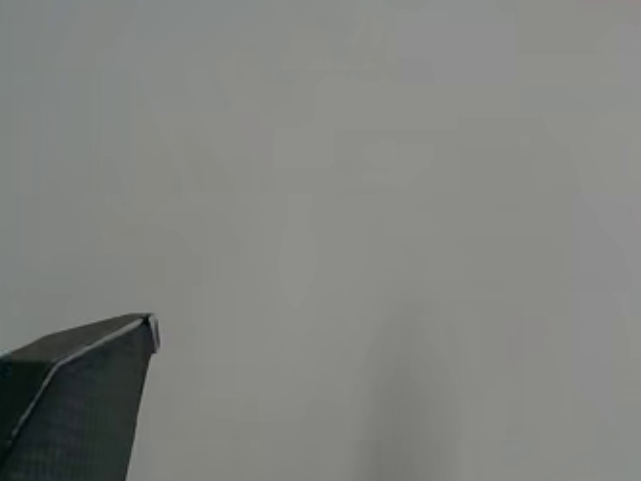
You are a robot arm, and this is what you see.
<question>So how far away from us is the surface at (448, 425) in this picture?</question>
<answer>16.0 centimetres.</answer>
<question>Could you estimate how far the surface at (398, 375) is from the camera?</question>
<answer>16.8 centimetres.</answer>
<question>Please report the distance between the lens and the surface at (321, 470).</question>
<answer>14.9 centimetres.</answer>
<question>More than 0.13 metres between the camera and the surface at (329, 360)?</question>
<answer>Yes.</answer>
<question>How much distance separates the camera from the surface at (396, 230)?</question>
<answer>20.3 centimetres.</answer>
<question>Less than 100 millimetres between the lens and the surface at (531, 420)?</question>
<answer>No.</answer>
